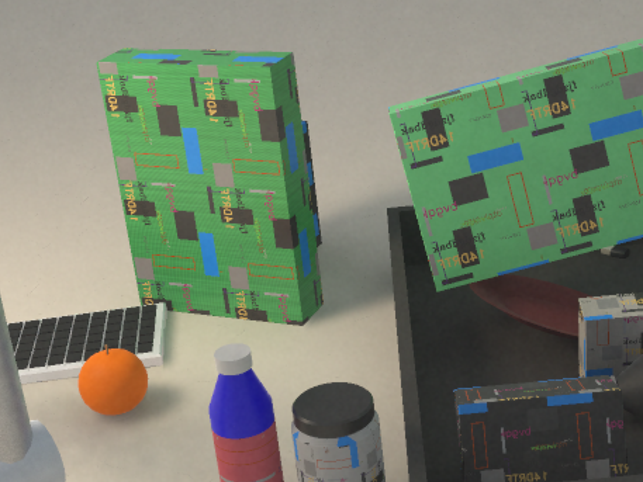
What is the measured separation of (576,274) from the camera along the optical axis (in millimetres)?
1477

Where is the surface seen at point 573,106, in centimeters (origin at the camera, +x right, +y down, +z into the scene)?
(25.5, -13.7, 129.3)

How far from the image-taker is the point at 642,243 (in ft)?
5.027

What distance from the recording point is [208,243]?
144.9 cm

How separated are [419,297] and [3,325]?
62.2 cm

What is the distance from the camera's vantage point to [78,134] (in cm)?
216.7

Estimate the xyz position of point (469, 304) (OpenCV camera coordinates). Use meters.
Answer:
(0.165, 0.071, 1.439)

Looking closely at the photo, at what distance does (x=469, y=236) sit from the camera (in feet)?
4.355

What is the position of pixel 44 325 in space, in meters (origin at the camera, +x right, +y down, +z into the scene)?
(-0.313, 0.095, 1.479)

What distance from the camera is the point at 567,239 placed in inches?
52.16

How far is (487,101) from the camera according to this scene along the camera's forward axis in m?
1.295

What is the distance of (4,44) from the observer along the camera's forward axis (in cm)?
279.5

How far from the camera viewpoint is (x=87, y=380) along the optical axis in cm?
128.2
